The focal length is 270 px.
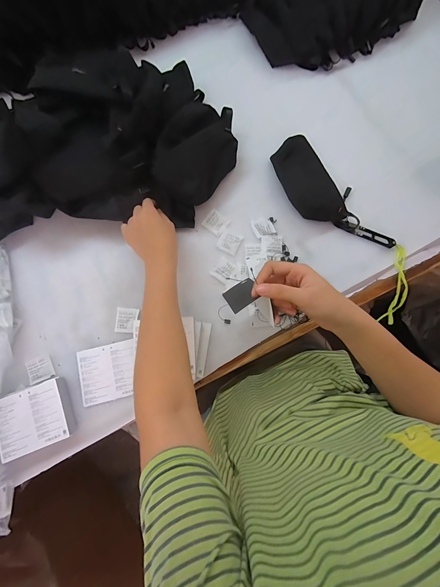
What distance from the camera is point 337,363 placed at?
0.468m

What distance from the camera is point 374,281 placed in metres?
0.496

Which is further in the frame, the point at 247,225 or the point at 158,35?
the point at 158,35

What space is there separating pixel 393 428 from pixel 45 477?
2.950 feet

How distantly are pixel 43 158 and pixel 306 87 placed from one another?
567mm

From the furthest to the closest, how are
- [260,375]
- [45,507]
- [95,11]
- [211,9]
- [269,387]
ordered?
[45,507], [211,9], [95,11], [260,375], [269,387]

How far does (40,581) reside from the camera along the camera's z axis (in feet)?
2.072

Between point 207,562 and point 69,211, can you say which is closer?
point 207,562

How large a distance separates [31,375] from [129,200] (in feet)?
1.107

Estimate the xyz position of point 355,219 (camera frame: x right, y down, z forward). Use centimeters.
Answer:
(24.6, -13.4, 49.1)

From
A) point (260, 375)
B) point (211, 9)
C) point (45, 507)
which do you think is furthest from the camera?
point (45, 507)

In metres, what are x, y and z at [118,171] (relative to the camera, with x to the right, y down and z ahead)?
(-0.173, -0.207, 0.459)

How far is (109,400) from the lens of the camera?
439 mm

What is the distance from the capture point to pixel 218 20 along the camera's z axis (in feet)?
2.046

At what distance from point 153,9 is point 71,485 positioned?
1.235 m

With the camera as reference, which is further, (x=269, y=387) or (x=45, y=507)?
(x=45, y=507)

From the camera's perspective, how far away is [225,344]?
1.525 ft

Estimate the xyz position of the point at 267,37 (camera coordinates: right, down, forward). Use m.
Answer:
(0.100, -0.541, 0.572)

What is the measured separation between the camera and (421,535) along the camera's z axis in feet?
0.591

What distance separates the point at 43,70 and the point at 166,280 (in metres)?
0.455

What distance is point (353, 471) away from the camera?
0.786ft

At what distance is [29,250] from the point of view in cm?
49.7

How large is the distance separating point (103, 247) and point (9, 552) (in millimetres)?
726
